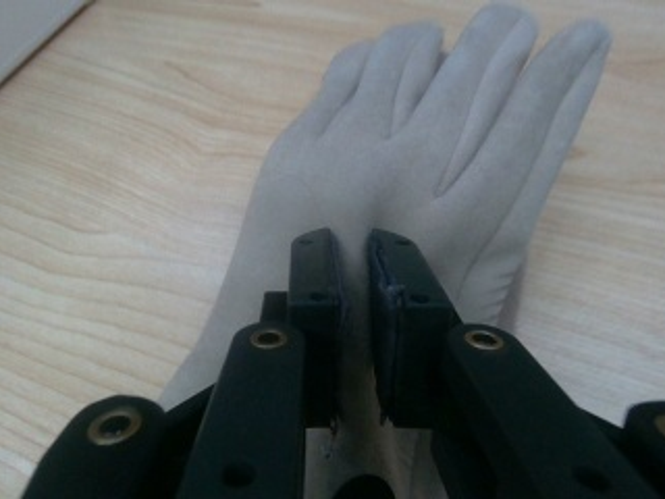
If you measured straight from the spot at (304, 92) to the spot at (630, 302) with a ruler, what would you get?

14.8 centimetres

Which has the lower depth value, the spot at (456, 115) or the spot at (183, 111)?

the spot at (456, 115)

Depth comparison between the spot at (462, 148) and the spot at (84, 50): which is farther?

the spot at (84, 50)

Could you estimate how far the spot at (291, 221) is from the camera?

11.2 centimetres

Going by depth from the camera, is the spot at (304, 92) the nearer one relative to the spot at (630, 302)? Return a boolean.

false

